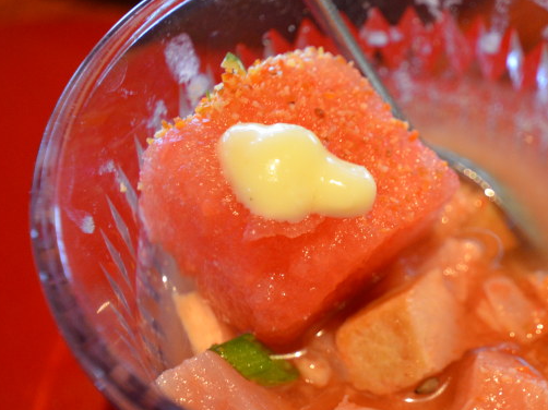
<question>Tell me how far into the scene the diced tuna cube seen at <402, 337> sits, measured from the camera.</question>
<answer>0.156 m.</answer>
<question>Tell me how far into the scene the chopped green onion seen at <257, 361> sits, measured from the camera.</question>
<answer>0.156 m.</answer>
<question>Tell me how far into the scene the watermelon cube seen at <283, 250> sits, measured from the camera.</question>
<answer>0.150 m.</answer>
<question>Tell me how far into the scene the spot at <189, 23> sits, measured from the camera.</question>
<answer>0.166 m.</answer>
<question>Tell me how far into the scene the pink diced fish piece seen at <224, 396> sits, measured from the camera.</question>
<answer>0.148 m.</answer>
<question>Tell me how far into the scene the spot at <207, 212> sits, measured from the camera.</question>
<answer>0.149 m.</answer>
